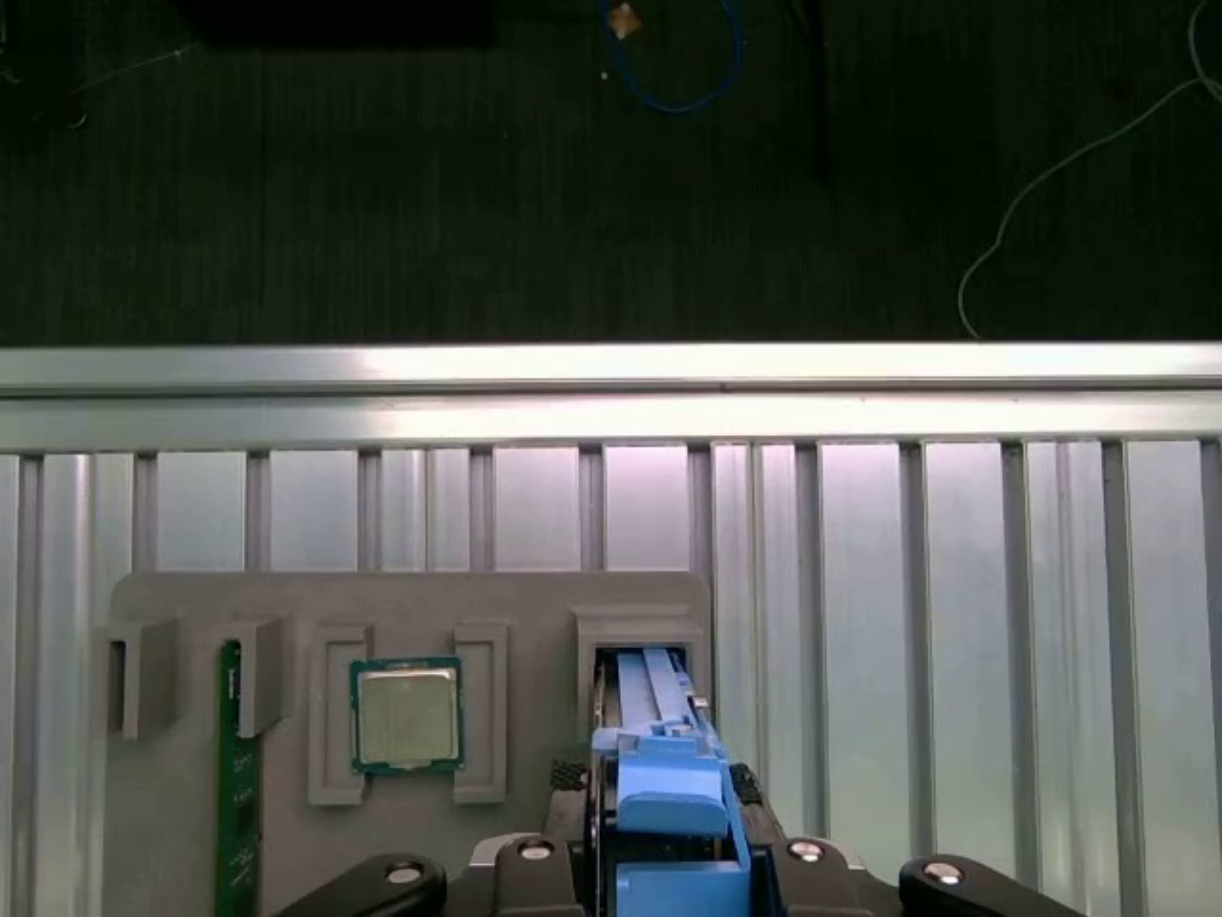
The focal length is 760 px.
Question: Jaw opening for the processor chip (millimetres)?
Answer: ~36 mm.

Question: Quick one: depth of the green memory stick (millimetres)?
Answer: ~242 mm.

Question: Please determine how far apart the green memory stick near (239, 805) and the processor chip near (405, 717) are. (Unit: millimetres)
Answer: ~60 mm.

